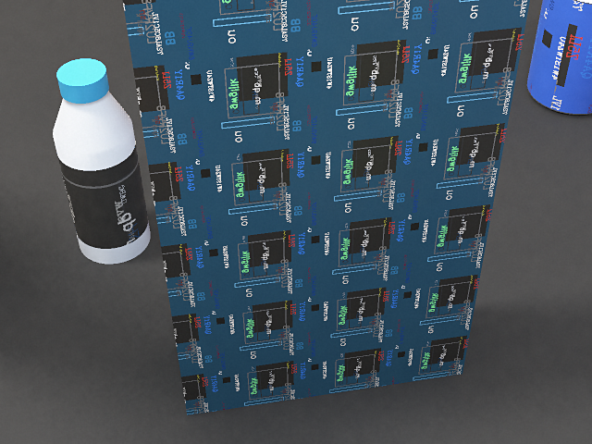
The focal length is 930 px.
How far apart are the spot at x=21, y=364 and the bottle at x=100, y=166 in real space, point to point?
=> It's about 5.3 in.
So is the bottle at x=100, y=166 further from the camera than 40 in, would you say? Return a boolean.
=> false
Work out how far the spot at x=197, y=62 is from the camera's viewpoint.
=> Somewhere near 15.3 in.
Tell me the distance from the viewpoint to the spot at x=193, y=346.
=> Close to 20.2 in.
The spot at x=191, y=64 is less than 26 in from camera, true? Return a boolean.
=> true
The spot at x=21, y=364 or the spot at x=283, y=104, which one's closer?
=> The spot at x=283, y=104 is in front.
